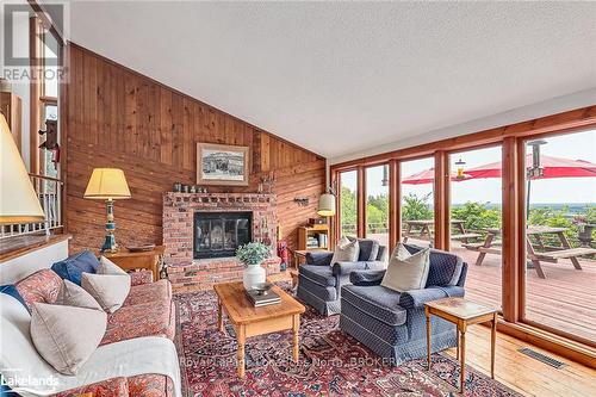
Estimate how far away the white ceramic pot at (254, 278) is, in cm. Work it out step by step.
Opposite edges: (254, 264), (254, 289)
True size: about 23.6 cm
Size in the image = 289 - 264 = 25 px
Focal length: about 300 px
Depth = focal length * true size / size in the image = 300 * 23.6 / 25 = 283.2 cm
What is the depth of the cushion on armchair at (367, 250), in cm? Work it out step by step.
Opposite edges: (358, 245), (379, 245)
True size: about 26.9 cm
Size in the image = 379 - 358 = 21 px
Depth = focal length * true size / size in the image = 300 * 26.9 / 21 = 384.3 cm
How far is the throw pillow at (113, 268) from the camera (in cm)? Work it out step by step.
Opposite edges: (97, 267), (128, 274)
True size: about 29.2 cm
Size in the image = sqrt((128 - 97)^2 + (274 - 267)^2) = 32 px
Depth = focal length * true size / size in the image = 300 * 29.2 / 32 = 273.8 cm
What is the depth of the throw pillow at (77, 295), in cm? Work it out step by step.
Opposite edges: (56, 302), (103, 310)
True size: about 31.6 cm
Size in the image = sqrt((103 - 56)^2 + (310 - 302)^2) = 48 px
Depth = focal length * true size / size in the image = 300 * 31.6 / 48 = 197.5 cm
